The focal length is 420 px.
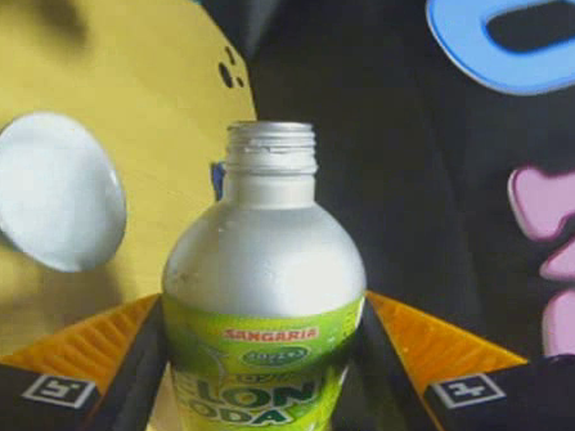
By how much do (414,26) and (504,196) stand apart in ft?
0.948

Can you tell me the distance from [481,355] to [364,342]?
3.9cm

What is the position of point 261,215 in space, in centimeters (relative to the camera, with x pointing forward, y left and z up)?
(11.2, 0.7, 0.0)

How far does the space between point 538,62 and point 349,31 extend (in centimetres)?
28.1

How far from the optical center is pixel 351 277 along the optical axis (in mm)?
118

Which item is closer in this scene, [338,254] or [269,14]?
[338,254]

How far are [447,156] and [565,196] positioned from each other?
0.162m

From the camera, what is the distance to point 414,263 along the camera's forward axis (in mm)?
478

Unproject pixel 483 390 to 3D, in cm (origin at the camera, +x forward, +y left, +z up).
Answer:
(7.9, -4.4, -4.7)

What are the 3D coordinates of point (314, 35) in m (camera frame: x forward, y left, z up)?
(0.569, -0.045, 0.310)

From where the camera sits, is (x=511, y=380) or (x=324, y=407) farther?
(x=324, y=407)

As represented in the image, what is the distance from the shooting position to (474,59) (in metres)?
0.455

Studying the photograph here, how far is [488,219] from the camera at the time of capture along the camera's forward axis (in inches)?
17.50

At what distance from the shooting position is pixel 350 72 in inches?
21.21

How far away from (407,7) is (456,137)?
0.755 ft

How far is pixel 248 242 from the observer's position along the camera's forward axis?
0.355 feet

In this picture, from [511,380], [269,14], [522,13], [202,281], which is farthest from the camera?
[269,14]

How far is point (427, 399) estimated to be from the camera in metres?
0.082

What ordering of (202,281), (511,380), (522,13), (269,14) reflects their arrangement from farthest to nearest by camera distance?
(269,14)
(522,13)
(202,281)
(511,380)

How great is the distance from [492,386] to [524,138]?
0.449m

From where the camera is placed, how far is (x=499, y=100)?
445 millimetres

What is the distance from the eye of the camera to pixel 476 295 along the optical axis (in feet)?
1.442
